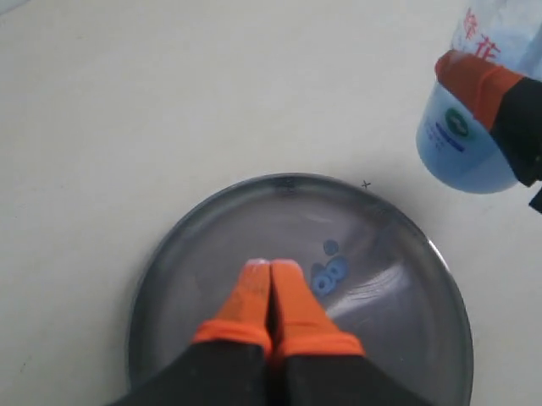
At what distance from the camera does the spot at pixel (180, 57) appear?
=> About 43.5 cm
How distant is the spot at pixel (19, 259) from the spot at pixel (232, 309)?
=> About 35.3 cm
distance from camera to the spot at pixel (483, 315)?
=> About 33.2 cm
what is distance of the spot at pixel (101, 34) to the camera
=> About 45.2 cm
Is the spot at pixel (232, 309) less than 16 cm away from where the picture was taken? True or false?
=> True
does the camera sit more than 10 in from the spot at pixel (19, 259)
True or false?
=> True
